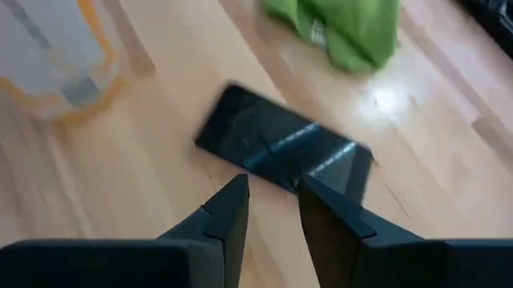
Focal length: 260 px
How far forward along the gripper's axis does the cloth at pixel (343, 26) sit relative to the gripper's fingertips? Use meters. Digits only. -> 0.185
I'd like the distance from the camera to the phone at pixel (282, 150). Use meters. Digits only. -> 0.212
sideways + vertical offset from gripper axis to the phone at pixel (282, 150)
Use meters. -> right: 0.011 and down: 0.024
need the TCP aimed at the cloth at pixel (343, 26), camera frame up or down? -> up
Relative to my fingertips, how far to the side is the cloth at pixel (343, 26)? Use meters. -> right: 0.076
